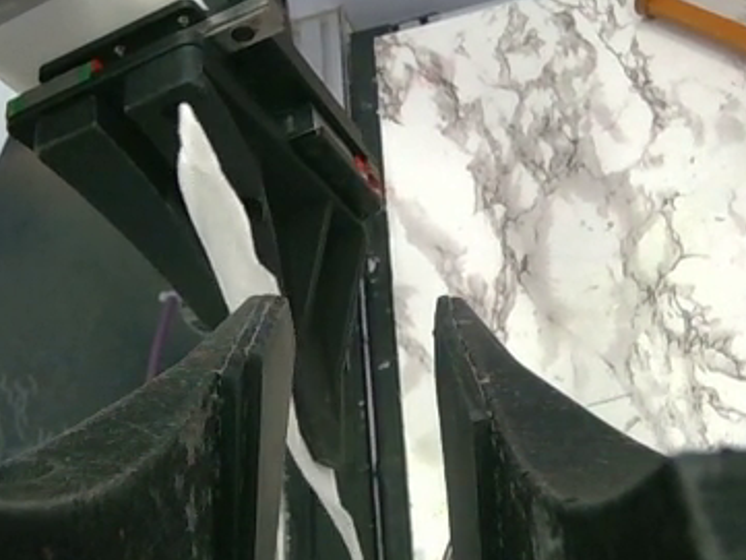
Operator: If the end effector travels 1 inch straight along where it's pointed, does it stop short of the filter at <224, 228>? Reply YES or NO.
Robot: YES
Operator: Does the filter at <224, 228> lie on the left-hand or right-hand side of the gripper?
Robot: Left
